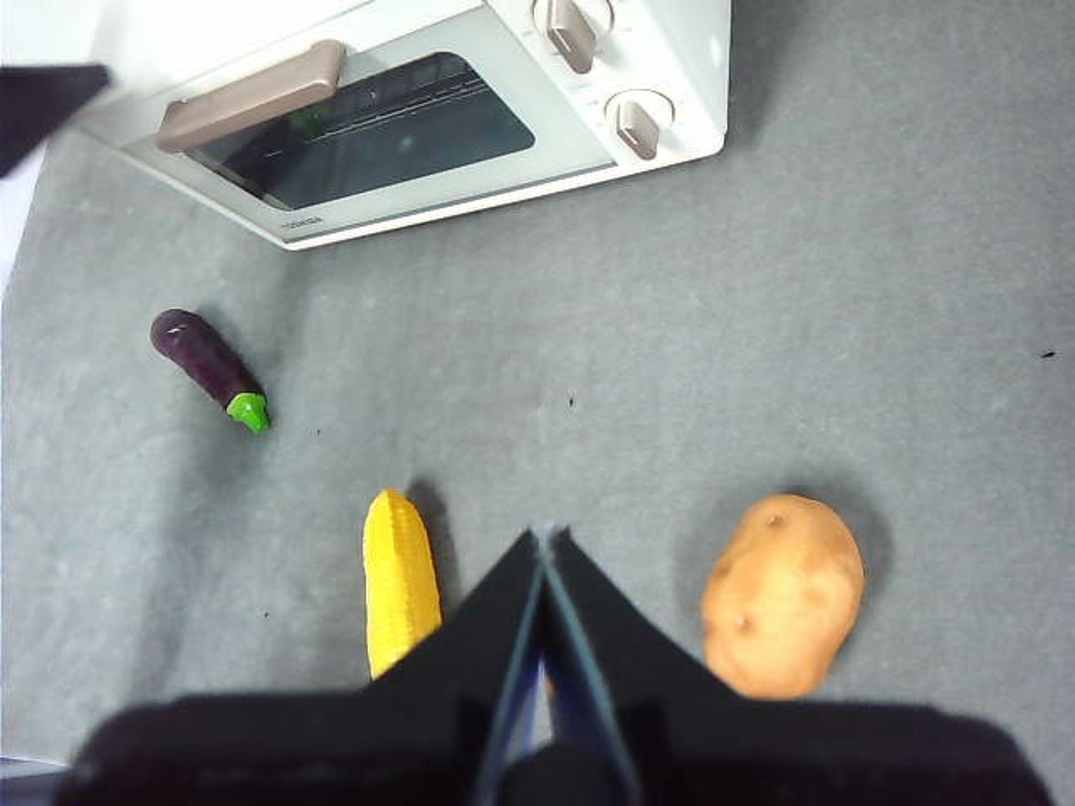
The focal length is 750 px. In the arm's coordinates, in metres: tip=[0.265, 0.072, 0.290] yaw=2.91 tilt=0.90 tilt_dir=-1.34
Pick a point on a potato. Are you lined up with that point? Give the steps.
Potato: at (781, 596)
Going straight down, the gripper lands at: (812, 657)
Error right in the picture ≈ -0.006 m
Error up in the picture ≈ 0.023 m
Picture right, in the arm's axes = (cos(yaw), sin(yaw)) = (cos(2.91), sin(2.91)) = (-0.973, 0.230)
Picture up, in the arm's axes = (-sin(yaw), cos(yaw)) = (-0.230, -0.973)
Move = error right * picture right + error up * picture up = -0.006 * (-0.973, 0.230) + 0.023 * (-0.230, -0.973) = (0.001, -0.024) m
Goal = tip + move = (0.265, 0.072) + (0.001, -0.024) = (0.266, 0.048) m
Distance to move = sqrt(0.001^2 + (-0.024)^2) = 0.024 m
Lined up (within 0.02 m)? 0.024 >= 0.02, so no
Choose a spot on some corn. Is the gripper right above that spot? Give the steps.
Corn: at (400, 578)
Going straight down, the gripper lands at: (812, 657)
Error right in the picture ≈ -0.233 m
Error up in the picture ≈ 0.051 m
Picture right, in the arm's axes = (cos(yaw), sin(yaw)) = (cos(2.91), sin(2.91)) = (-0.973, 0.230)
Picture up, in the arm's axes = (-sin(yaw), cos(yaw)) = (-0.230, -0.973)
Move = error right * picture right + error up * picture up = -0.233 * (-0.973, 0.230) + 0.051 * (-0.230, -0.973) = (0.215, -0.103) m
Goal = tip + move = (0.265, 0.072) + (0.215, -0.103) = (0.480, -0.031) m
Distance to move = sqrt(0.215^2 + (-0.103)^2) = 0.238 m
Lined up (within 0.02 m)? 0.238 >= 0.02, so no
